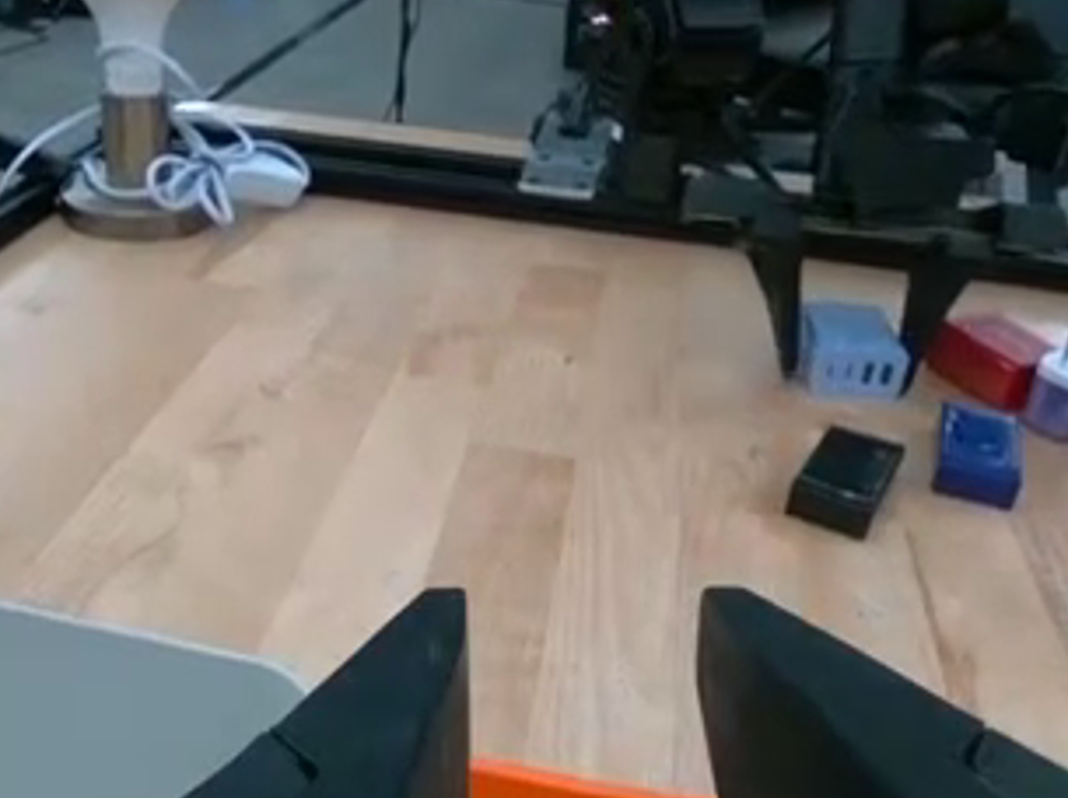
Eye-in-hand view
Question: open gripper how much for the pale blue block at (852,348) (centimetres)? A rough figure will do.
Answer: 5 centimetres

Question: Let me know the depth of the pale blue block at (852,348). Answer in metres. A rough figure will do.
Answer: 0.56 metres

